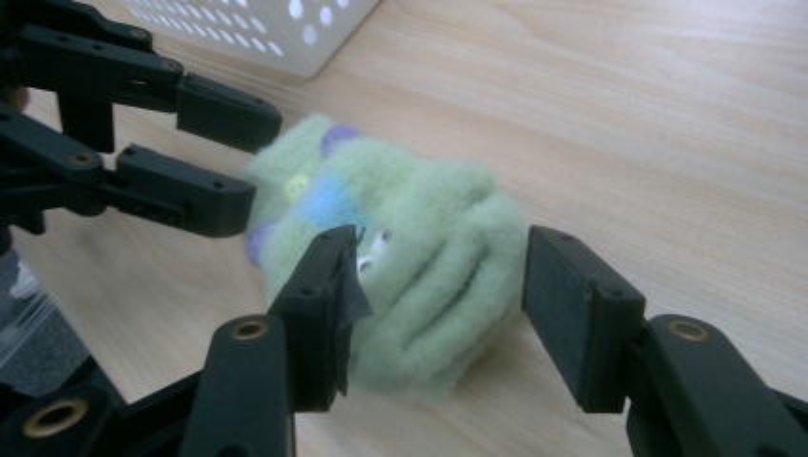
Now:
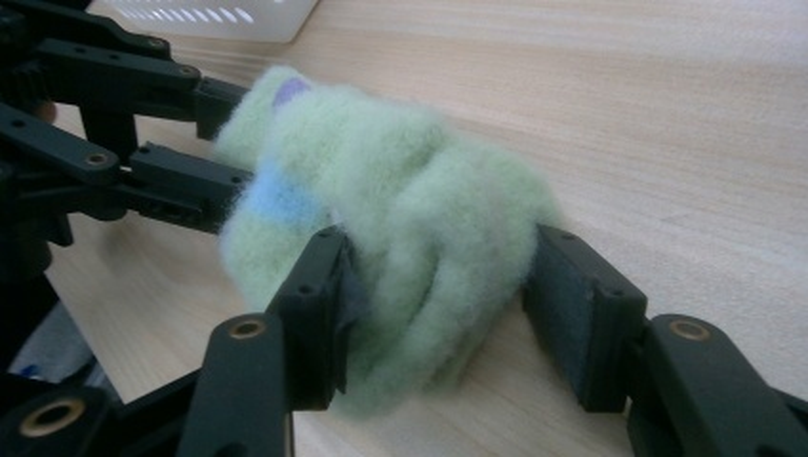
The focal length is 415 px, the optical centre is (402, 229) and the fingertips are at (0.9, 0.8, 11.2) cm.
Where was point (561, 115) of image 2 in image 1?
[548, 189]
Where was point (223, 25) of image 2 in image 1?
[249, 50]
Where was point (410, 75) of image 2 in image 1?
[425, 130]
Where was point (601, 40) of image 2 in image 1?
[581, 135]
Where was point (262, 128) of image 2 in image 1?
[300, 156]
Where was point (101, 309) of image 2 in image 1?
[93, 300]
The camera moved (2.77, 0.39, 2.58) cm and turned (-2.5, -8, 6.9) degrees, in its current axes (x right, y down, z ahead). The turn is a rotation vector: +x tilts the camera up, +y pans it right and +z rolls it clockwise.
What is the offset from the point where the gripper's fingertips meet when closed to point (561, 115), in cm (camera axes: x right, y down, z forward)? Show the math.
Same point in image 1: (548, 189)
Lens distortion: small
Corrected for the turn = (548, 189) rotated by (2.5, 8, -6.9) degrees = (610, 145)
Disparity in x = 610 - 561 = 49 px
Pixels from centre = 610 - 402 = 208 px
Depth = (focal length * move right - pixels from centre * move ahead) / disparity = (415 * 2.77 - 208 * 2.58) / 49 = (1149.55 - 536.64) / 49 = 612.91 / 49 = 12.5 cm
Right of the camera = (x - centre x) * depth / focal length = (561 - 402) * 12.5 / 415 = 4.8 cm
Down from the camera = (y - centre y) * depth / focal length = (115 - 229) * 12.5 / 415 = -3.4 cm
From the fingertips = (right, down, depth) - fingertips = (4.8, -3.4, 12.5) - (0.9, 0.8, 11.2) = (3.9, -4.2, 1.3) cm
Would the fingertips close on that exact spot? no
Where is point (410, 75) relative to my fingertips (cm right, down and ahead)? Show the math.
Same point in image 1: (425, 130)
Lens distortion: small
Corrected for the turn = (425, 130) rotated by (2.5, 8, -6.9) degrees = (471, 103)
Disparity in x = 471 - 410 = 61 px
Pixels from centre = 471 - 402 = 69 px
Depth = (focal length * move right - pixels from centre * move ahead) / disparity = (415 * 2.77 - 69 * 2.58) / 61 = (1149.55 - 178.02) / 61 = 971.53 / 61 = 15.9 cm
Right of the camera = (x - centre x) * depth / focal length = (410 - 402) * 15.9 / 415 = 0.3 cm
Down from the camera = (y - centre y) * depth / focal length = (75 - 229) * 15.9 / 415 = -5.9 cm
From the fingertips = (right, down, depth) - fingertips = (0.3, -5.9, 15.9) - (0.9, 0.8, 11.2) = (-0.6, -6.7, 4.7) cm
Would the fingertips close on that exact spot? no
